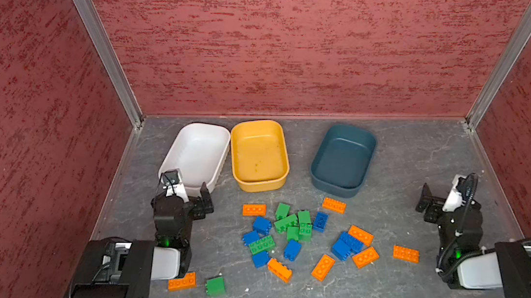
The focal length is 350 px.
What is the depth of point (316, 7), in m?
0.945
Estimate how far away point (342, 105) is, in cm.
123.1
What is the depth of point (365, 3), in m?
0.939
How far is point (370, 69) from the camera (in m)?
1.110
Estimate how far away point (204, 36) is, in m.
1.021
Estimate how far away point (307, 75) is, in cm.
112.6
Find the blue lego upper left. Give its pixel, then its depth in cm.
(261, 224), 95.9 cm
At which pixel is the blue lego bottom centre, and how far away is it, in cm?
(292, 249), 93.1 cm
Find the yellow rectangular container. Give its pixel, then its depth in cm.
(259, 163), 110.6 cm
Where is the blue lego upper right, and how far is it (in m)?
(322, 219), 0.972 m
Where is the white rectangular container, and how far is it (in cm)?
(198, 151), 114.9 cm
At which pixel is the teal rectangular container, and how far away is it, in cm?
(340, 163), 113.5 cm
